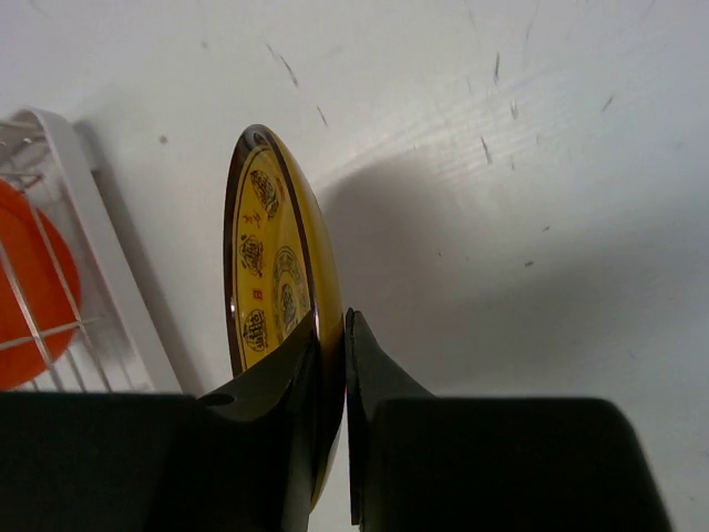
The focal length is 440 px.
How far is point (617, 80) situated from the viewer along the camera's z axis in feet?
0.72

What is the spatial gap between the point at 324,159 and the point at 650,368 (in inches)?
8.86

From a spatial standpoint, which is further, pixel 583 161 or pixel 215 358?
pixel 215 358

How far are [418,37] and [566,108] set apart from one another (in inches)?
3.61

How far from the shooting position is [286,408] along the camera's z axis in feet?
0.24

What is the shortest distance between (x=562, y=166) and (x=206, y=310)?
0.847ft

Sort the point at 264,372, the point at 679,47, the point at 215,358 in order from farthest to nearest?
the point at 215,358
the point at 679,47
the point at 264,372

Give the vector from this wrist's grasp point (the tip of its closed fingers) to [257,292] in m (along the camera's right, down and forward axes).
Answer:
(-0.041, -0.007, 0.062)

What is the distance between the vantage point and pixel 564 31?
0.22 metres

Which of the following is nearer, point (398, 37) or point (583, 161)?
point (583, 161)

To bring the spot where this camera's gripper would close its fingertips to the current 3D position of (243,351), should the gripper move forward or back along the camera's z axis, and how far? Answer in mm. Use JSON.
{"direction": "forward", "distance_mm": 72}

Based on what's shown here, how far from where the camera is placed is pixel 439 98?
0.25 meters

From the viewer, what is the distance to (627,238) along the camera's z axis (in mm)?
229

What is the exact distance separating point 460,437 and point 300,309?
14.6 centimetres

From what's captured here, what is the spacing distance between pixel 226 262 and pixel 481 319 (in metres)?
0.15

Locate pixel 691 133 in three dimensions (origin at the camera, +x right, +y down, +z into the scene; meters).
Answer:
(0.167, -0.069, 0.212)

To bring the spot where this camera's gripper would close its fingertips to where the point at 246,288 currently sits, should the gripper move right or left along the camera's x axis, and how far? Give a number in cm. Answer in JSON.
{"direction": "left", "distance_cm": 4.7}

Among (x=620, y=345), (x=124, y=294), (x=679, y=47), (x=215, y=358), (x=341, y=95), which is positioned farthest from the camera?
(x=215, y=358)

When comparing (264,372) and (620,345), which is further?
(620,345)

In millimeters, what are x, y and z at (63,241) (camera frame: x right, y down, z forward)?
(-213, -23, 314)

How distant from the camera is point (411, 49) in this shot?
249 mm

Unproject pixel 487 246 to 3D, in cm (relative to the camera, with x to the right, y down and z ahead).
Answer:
(7.8, -1.5, 25.3)

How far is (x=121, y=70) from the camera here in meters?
0.32

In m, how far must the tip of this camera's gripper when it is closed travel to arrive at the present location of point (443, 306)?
0.13

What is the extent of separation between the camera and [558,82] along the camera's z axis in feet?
0.75

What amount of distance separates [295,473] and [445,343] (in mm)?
199

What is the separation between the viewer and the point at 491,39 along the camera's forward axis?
0.770 ft
